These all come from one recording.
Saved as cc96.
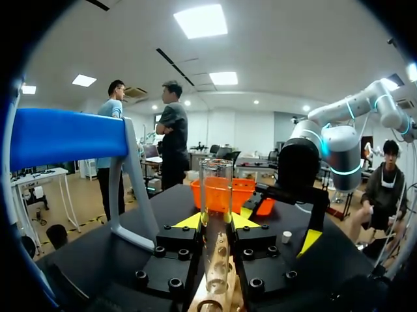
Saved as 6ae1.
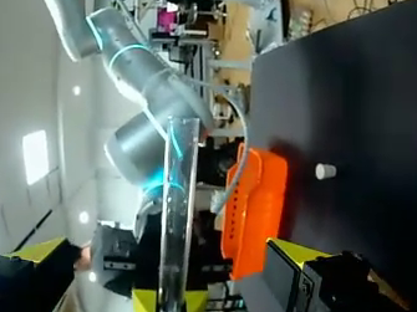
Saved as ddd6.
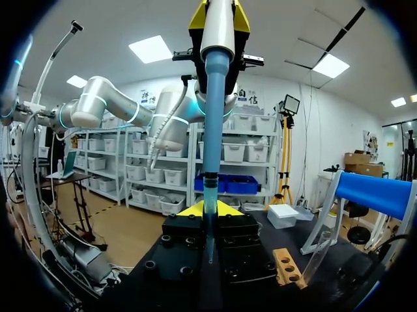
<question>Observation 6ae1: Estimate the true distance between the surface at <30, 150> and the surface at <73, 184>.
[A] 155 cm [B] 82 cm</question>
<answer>A</answer>
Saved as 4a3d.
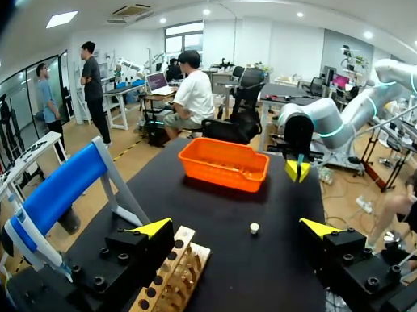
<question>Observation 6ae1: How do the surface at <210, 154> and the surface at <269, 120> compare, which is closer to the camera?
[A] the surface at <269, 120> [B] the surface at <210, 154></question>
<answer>A</answer>
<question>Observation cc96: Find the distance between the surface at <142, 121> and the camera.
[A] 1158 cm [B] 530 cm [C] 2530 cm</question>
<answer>B</answer>
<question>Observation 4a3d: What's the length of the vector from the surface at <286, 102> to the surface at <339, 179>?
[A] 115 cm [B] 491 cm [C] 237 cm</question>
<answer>A</answer>
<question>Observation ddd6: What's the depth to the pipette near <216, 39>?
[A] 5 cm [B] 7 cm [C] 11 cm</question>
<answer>B</answer>
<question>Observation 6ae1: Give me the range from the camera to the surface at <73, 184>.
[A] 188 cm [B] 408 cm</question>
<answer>B</answer>
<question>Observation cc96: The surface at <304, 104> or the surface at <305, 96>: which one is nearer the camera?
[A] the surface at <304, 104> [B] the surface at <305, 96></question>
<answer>B</answer>
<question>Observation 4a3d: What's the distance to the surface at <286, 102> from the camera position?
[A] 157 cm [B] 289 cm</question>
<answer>A</answer>
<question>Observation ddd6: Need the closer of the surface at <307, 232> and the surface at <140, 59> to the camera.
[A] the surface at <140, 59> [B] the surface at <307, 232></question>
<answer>B</answer>
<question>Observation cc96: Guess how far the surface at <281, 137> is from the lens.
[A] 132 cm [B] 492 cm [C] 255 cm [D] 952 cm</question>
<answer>B</answer>
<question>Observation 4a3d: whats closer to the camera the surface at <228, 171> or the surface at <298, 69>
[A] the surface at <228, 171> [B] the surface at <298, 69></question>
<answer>A</answer>
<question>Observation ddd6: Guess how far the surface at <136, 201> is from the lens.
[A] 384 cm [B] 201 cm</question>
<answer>B</answer>
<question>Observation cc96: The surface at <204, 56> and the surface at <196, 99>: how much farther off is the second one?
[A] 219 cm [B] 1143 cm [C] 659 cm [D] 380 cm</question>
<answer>A</answer>
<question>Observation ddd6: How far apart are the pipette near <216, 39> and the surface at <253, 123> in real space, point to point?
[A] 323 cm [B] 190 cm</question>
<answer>B</answer>
